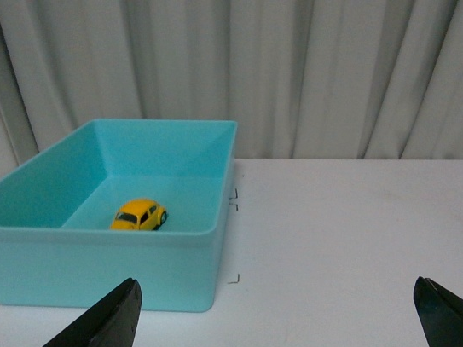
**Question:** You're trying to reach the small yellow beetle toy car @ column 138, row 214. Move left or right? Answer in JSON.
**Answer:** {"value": "left"}

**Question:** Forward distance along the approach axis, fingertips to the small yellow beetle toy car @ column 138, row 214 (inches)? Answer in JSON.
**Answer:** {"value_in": 10.7}

